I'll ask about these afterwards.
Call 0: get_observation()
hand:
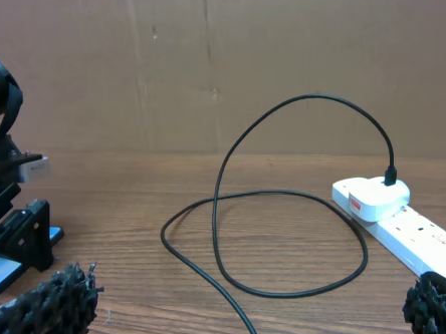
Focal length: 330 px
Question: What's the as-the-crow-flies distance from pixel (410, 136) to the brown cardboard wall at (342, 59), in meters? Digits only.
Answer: 0.188

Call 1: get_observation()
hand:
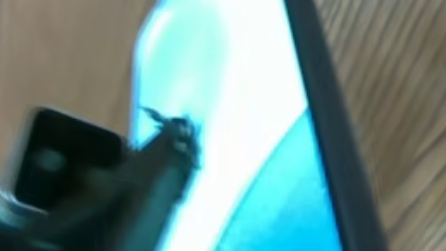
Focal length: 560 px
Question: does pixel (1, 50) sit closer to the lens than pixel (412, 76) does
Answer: No

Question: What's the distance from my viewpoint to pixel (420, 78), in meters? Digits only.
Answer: 0.285

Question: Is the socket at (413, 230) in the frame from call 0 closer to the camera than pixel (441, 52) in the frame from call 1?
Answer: No

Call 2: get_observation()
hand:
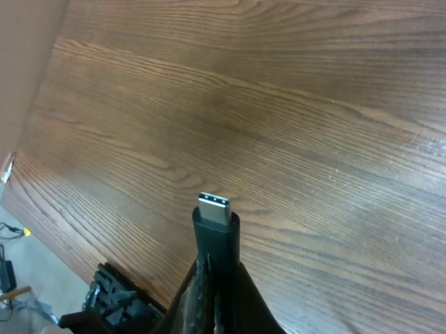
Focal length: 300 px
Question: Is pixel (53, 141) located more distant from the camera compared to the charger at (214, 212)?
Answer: Yes

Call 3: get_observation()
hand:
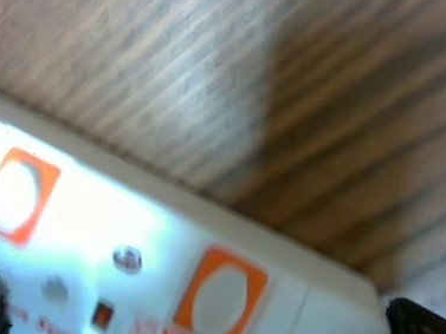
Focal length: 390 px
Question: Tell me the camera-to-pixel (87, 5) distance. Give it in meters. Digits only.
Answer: 0.096

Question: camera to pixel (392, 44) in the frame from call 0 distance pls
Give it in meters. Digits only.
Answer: 0.504

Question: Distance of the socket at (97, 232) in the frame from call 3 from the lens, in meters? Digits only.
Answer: 0.084

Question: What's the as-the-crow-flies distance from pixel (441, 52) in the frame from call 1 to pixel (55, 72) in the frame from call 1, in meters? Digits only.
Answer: 0.315

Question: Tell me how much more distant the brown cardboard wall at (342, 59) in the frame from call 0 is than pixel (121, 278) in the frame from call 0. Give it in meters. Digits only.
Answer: 0.169

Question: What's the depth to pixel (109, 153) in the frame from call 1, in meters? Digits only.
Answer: 0.226

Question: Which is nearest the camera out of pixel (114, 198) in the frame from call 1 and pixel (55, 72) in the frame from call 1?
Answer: pixel (114, 198) in the frame from call 1

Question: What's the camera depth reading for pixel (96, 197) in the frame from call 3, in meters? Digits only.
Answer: 0.086

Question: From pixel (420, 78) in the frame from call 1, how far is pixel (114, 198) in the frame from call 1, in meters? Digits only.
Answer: 0.199

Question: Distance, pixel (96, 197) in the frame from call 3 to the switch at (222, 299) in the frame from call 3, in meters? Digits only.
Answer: 0.036

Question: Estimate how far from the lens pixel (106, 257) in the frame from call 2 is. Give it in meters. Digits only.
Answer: 0.536

